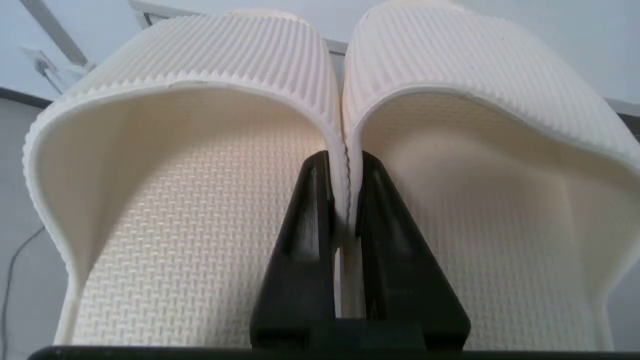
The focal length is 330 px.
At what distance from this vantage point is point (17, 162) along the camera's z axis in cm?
107.9

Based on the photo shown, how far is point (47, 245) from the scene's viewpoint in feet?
3.10

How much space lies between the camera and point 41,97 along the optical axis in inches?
30.27

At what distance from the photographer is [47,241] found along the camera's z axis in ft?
3.13

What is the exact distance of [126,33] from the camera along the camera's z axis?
1.746 feet
